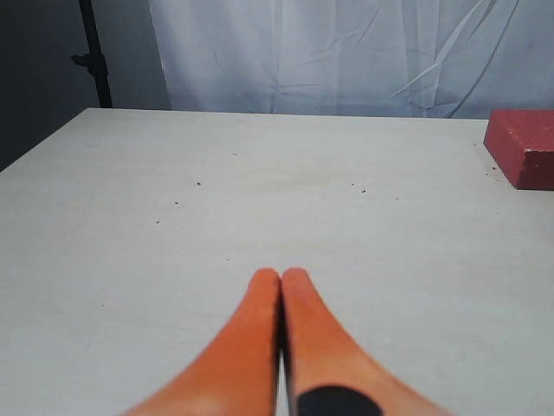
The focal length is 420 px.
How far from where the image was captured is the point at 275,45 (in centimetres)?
67.7

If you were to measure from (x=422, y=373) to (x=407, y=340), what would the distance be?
27 mm

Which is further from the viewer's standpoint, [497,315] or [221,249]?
[221,249]

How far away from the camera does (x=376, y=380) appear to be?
6.6 cm

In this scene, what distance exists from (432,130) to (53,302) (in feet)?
1.73

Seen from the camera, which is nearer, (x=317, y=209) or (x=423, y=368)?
(x=423, y=368)

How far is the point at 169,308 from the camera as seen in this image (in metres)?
0.35

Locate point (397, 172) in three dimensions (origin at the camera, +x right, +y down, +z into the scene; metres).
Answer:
(0.150, -0.020, 0.527)

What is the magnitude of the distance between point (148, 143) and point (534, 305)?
0.50 m

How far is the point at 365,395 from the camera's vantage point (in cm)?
6.2

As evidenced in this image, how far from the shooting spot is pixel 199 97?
74.5 cm

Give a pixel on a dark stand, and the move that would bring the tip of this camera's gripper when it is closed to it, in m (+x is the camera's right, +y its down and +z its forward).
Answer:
(93,56), offset (-0.301, -0.249, 0.589)

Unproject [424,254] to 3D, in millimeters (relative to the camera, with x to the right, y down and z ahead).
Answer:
(138, 61, 397)

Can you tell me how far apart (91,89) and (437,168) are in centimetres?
63.3

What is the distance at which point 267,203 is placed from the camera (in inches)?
18.75

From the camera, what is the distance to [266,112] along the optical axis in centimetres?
73.8

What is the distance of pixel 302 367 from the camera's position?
2.80 inches

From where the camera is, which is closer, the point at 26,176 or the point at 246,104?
the point at 26,176
